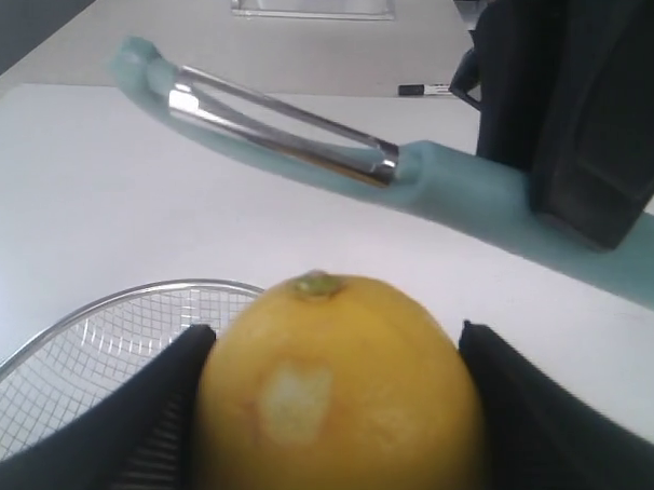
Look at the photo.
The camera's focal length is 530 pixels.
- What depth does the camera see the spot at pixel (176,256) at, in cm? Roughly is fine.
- Approximately 47cm
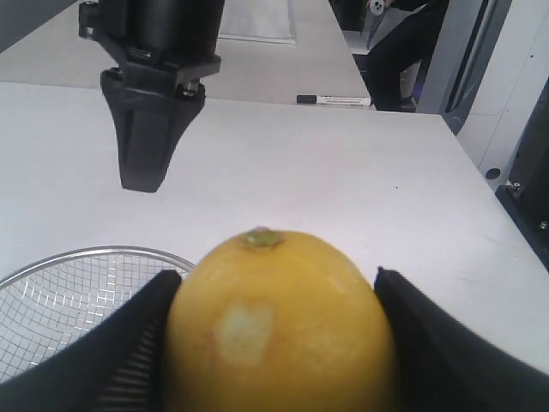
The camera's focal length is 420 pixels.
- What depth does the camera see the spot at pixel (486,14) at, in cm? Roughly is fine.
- Approximately 106cm
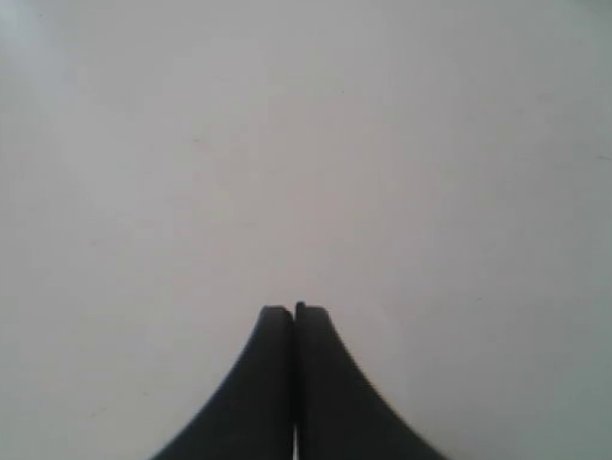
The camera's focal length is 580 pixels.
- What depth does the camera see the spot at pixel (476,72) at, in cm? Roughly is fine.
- Approximately 33cm
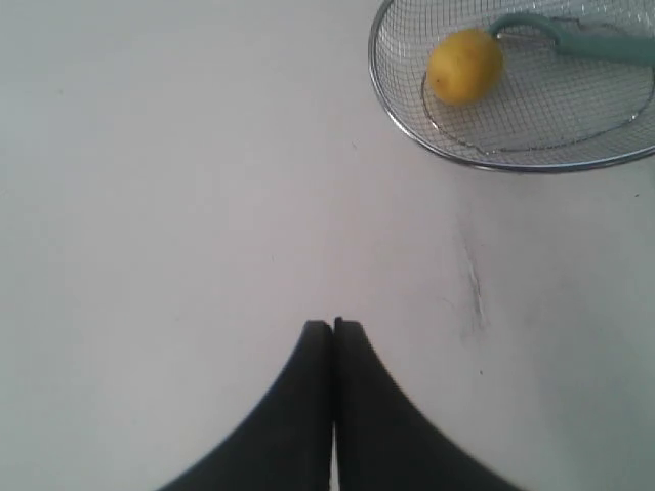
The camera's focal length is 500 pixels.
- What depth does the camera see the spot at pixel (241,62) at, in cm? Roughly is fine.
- Approximately 48cm
